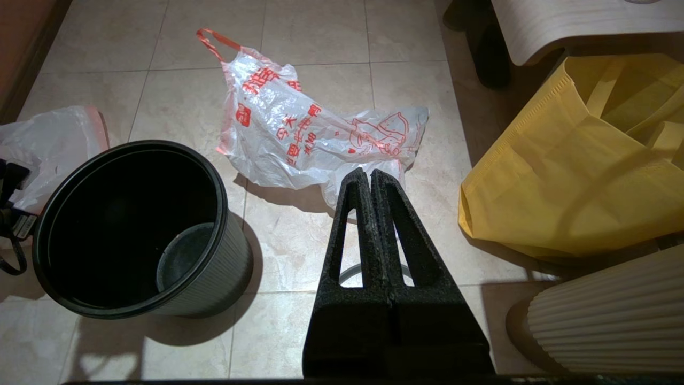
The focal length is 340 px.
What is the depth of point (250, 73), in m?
0.589
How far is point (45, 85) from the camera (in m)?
0.879
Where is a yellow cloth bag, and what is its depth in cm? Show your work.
Pixel: (573, 186)
Endpoints: (483, 157), (673, 157)
Size in the image = 673 - 483 = 190 px
Real size: about 27.0 cm
Depth = focal length * real size / size in the image = 340 * 27.0 / 190 = 48.3 cm
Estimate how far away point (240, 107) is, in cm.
58.9
